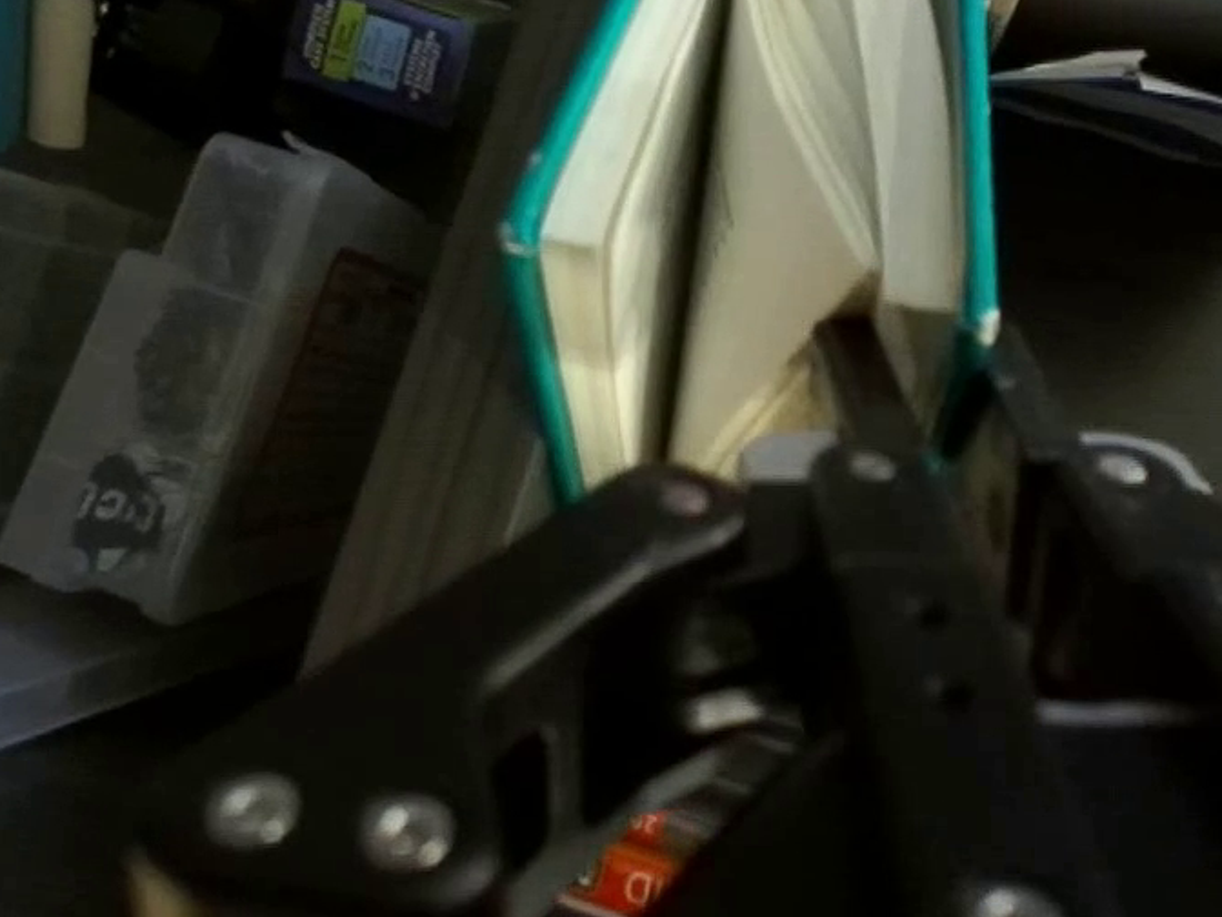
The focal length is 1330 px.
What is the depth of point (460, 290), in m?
0.206
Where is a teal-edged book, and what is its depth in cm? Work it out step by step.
Location: (753, 197)
Edge pixels: (580, 64), (985, 49)
Size in the image = sqrt((985 - 580)^2 + (64 - 49)^2) = 405 px
True size ≈ 5.3 cm
Distance = focal length * true size / size in the image = 1330 * 5.3 / 405 = 17.4 cm
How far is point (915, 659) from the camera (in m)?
0.093
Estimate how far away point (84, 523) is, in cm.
34.4
